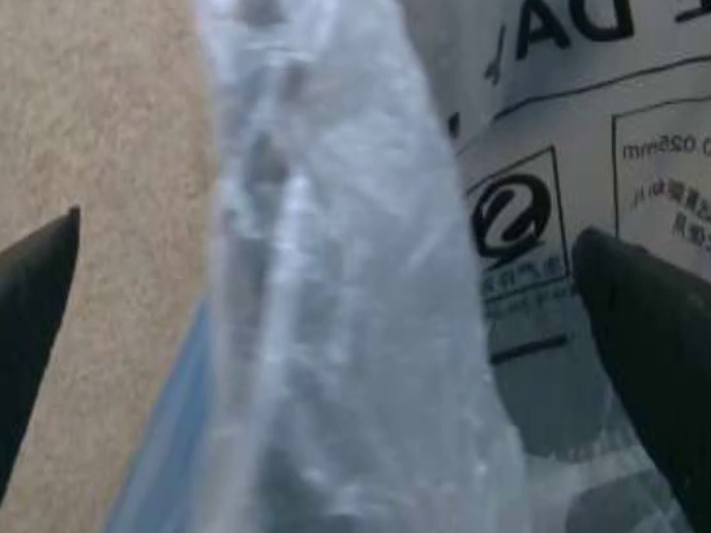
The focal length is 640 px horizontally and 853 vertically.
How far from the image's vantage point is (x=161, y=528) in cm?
31.5

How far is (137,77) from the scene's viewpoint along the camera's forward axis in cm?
39.5

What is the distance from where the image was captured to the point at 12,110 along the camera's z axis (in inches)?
15.09

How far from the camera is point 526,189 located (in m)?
0.217

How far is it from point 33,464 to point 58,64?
0.193m

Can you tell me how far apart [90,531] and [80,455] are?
3.0 cm

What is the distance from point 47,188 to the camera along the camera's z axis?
370 mm

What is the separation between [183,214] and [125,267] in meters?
0.041

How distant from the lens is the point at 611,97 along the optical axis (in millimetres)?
200

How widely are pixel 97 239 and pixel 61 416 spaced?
80 millimetres

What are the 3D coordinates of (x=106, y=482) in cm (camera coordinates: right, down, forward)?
(-12.8, 8.4, 32.0)

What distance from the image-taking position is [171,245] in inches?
14.32

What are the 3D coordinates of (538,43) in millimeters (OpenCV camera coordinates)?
(52, -48, 191)

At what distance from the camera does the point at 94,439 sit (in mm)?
326

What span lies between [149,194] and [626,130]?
10.40 inches

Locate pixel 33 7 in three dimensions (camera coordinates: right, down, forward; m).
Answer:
(-0.215, -0.131, 0.406)

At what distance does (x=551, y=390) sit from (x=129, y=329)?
21.9cm

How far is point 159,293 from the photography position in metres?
0.354
